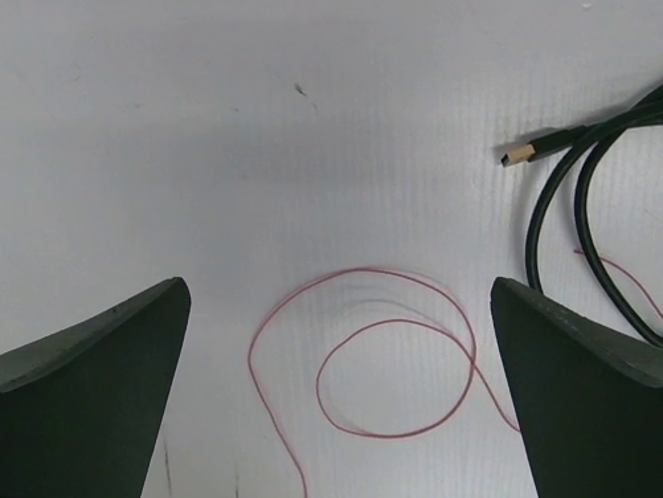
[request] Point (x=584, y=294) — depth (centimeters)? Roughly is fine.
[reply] About 25 cm.
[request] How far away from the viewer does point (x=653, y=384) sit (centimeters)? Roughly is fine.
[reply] About 7 cm.
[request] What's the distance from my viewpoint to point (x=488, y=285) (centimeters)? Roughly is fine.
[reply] About 26 cm.
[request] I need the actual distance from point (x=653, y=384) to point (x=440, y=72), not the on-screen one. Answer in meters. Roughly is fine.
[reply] About 0.19 m.
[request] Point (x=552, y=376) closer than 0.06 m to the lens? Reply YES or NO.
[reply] NO.
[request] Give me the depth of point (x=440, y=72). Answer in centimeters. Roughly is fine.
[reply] About 24 cm.
